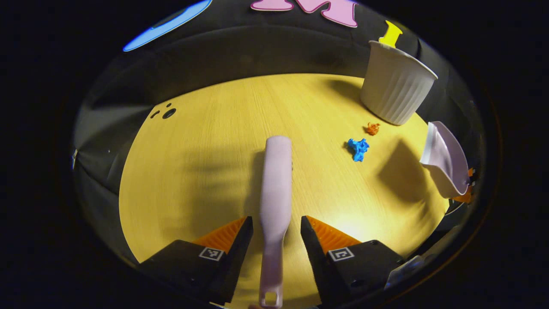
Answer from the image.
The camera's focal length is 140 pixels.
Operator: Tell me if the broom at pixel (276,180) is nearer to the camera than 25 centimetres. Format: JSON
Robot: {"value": true}
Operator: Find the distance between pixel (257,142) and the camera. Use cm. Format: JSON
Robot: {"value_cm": 25.0}
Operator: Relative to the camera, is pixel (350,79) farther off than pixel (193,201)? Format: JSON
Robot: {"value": true}
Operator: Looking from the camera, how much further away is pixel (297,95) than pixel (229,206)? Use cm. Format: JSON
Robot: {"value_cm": 15.2}
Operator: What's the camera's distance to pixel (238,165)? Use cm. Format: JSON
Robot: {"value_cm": 22.3}
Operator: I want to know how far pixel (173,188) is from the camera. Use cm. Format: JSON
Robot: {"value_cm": 19.7}
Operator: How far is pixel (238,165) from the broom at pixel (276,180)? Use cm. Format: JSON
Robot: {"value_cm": 10.1}
